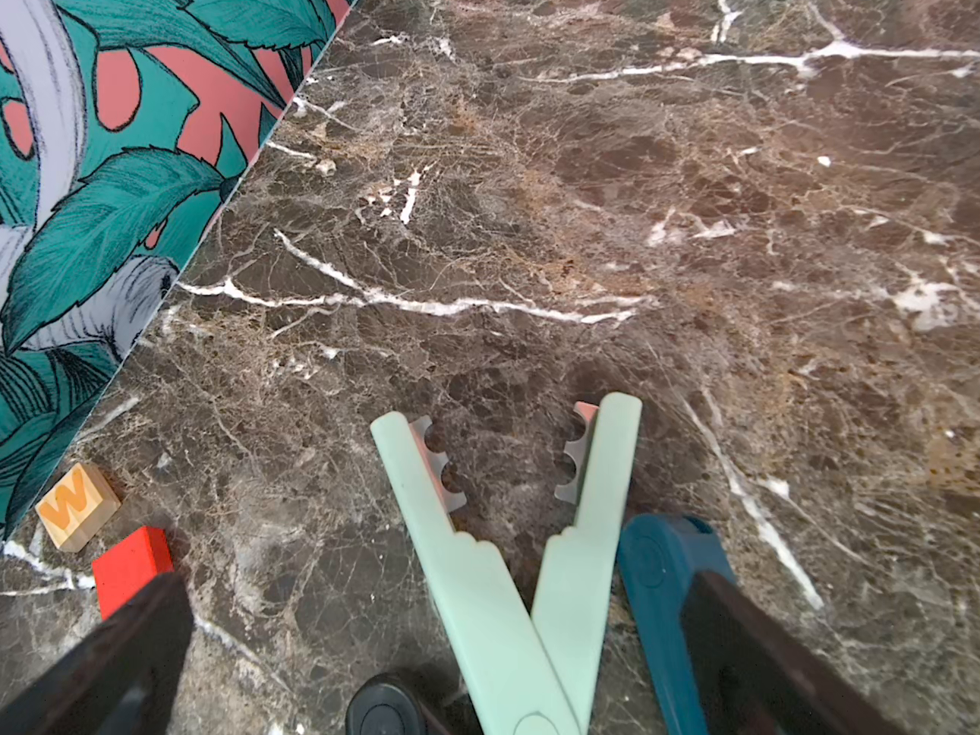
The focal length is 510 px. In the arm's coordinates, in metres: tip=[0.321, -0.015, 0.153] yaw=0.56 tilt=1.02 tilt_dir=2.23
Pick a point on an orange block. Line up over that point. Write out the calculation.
Orange block: pixel (77, 504)
Spot straight below the gripper: (485, 616)
Gap right in the image: about -0.208 m
Gap up in the image: about 0.049 m
Image right, in the arm's axes = (cos(yaw), sin(yaw)) = (cos(0.56), sin(0.56)) = (0.847, 0.531)
Image up, in the arm's axes = (-sin(yaw), cos(yaw)) = (-0.531, 0.847)
Move = gap right * image right + gap up * image up = -0.208 * (0.847, 0.531) + 0.049 * (-0.531, 0.847) = (-0.202, -0.069) m
Goal = tip + move = (0.321, -0.015) + (-0.202, -0.069) = (0.119, -0.084) m
Distance to move = sqrt((-0.202)^2 + (-0.069)^2) = 0.213 m
Lined up already (within 0.02 m)? 0.213 >= 0.02, so no
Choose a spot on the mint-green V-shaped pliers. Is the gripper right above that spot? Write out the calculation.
Mint-green V-shaped pliers: pixel (528, 659)
Spot straight below the gripper: (485, 616)
Gap right in the image: about 0.015 m
Gap up in the image: about -0.013 m
Image right, in the arm's axes = (cos(yaw), sin(yaw)) = (cos(0.56), sin(0.56)) = (0.847, 0.531)
Image up, in the arm's axes = (-sin(yaw), cos(yaw)) = (-0.531, 0.847)
Move = gap right * image right + gap up * image up = 0.015 * (0.847, 0.531) + (-0.013) * (-0.531, 0.847) = (0.020, -0.003) m
Goal = tip + move = (0.321, -0.015) + (0.020, -0.003) = (0.341, -0.018) m
Distance to move = sqrt(0.020^2 + (-0.003)^2) = 0.02022 m
Lined up (within 0.02 m)? 0.02022 >= 0.02, so no
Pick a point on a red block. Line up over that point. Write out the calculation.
Red block: pixel (138, 558)
Spot straight below the gripper: (485, 616)
Gap right in the image: about -0.164 m
Gap up in the image: about 0.024 m
Image right, in the arm's axes = (cos(yaw), sin(yaw)) = (cos(0.56), sin(0.56)) = (0.847, 0.531)
Image up, in the arm's axes = (-sin(yaw), cos(yaw)) = (-0.531, 0.847)
Move = gap right * image right + gap up * image up = -0.164 * (0.847, 0.531) + 0.024 * (-0.531, 0.847) = (-0.152, -0.067) m
Goal = tip + move = (0.321, -0.015) + (-0.152, -0.067) = (0.169, -0.082) m
Distance to move = sqrt((-0.152)^2 + (-0.067)^2) = 0.166 m
Lined up already (within 0.02 m)? 0.166 >= 0.02, so no
